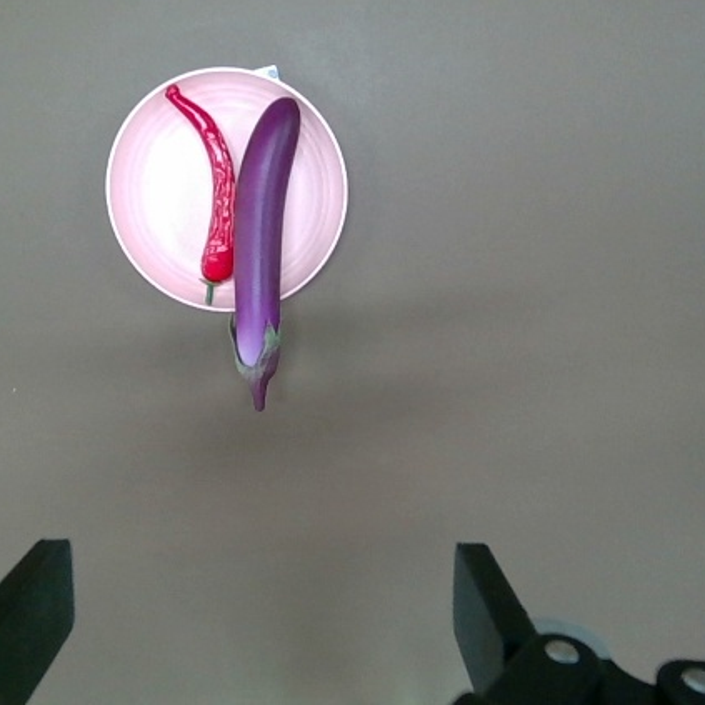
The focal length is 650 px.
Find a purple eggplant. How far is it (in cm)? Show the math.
Pixel: (274, 139)
Edges: (247, 383), (273, 102)
Apparent size = sqrt((273 - 247)^2 + (383 - 102)^2) = 282 px
Real size: about 22.3 cm
Distance = focal length * real size / apparent size = 650 * 22.3 / 282 = 51.4 cm
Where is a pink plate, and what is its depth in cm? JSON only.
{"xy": [159, 179], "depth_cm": 54.3}
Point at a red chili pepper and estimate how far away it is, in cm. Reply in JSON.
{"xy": [219, 255], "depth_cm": 53.8}
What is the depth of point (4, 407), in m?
0.584
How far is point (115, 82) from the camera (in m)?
0.533
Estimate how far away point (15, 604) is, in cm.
12.1
